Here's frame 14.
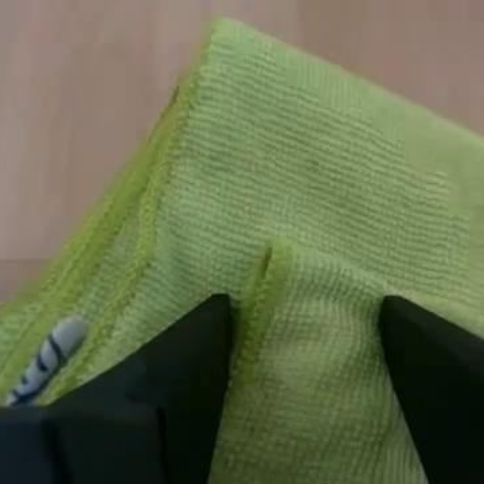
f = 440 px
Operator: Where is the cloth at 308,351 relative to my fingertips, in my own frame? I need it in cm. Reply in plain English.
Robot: Move the gripper 0.2cm left, 0.7cm down and 0.7cm back.
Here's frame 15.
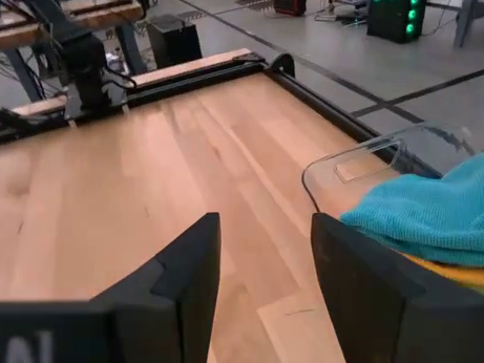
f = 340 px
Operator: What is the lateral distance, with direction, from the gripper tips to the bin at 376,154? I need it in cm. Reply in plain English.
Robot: Close to 17.5cm right.
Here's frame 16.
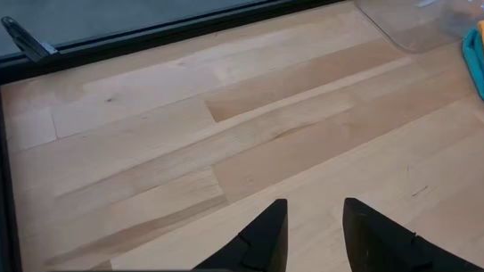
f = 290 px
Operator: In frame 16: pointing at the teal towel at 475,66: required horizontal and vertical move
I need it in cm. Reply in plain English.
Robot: Shift it 25.0cm right and 4.7cm up.
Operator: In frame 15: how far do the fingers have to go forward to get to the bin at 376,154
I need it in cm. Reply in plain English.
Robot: The bin at 376,154: 34.3cm.
